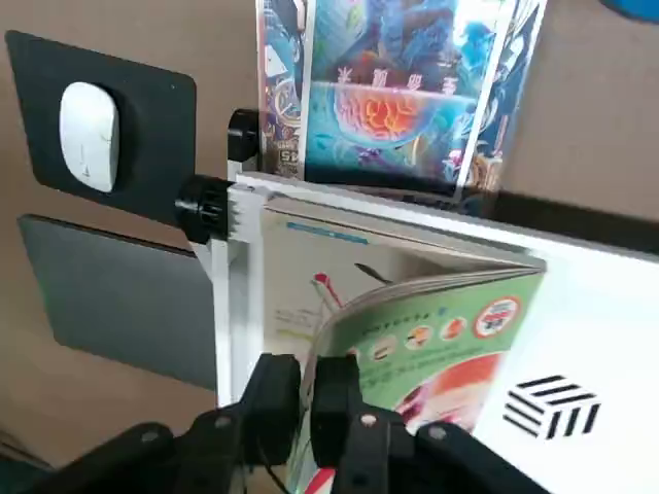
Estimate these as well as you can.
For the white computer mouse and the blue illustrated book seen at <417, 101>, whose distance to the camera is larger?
the white computer mouse
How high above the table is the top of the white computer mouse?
approx. 0.024 m
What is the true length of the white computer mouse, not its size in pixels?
approx. 0.105 m
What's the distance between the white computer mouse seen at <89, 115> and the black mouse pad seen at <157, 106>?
approx. 0.067 m
